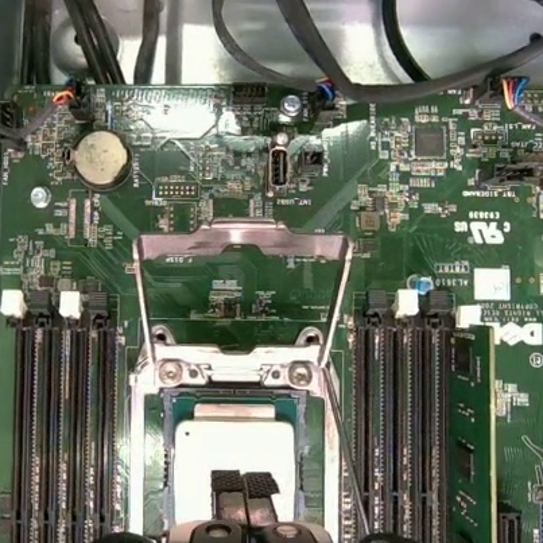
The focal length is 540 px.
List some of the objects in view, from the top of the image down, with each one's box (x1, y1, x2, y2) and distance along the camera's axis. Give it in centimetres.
- metal CPU socket bracket: [128, 218, 352, 536], 19.2 cm
- black RAM slot: [96, 322, 117, 538], 19.6 cm
- black RAM slot: [393, 323, 422, 538], 19.1 cm
- black RAM slot: [377, 326, 399, 532], 19.2 cm
- black RAM slot: [353, 326, 375, 517], 19.2 cm

